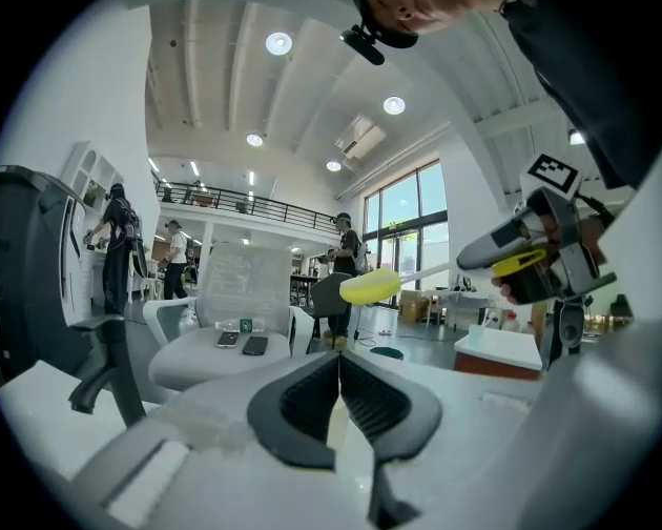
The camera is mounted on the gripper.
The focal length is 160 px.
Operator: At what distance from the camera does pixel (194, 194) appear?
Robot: About 4.41 m.
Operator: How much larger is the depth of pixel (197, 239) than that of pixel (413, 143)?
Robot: Around 1.80 m, I think.
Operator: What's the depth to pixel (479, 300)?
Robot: About 2.03 m from the camera.
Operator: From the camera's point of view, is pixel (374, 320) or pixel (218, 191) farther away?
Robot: Pixel (218, 191) is the more distant one.
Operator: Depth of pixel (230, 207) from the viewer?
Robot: 5.08 m, roughly.
